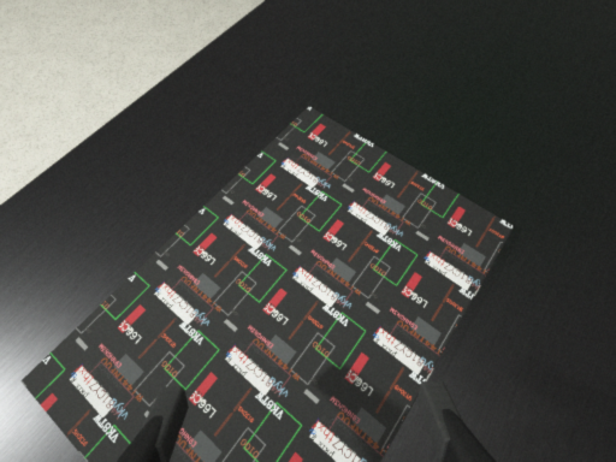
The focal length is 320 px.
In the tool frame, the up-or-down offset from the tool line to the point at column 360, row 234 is 2.0 centimeters up.
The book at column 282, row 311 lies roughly 6.4 centimeters from the fingertips.
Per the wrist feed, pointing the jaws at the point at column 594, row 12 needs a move up.
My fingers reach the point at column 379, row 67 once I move 6.8 centimeters to the right, 12.0 centimeters up and 22.3 centimeters forward.
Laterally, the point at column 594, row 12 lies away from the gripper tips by 28.5 centimeters to the right.
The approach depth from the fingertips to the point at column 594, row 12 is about 27.6 centimeters.
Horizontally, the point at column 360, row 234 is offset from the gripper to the right.
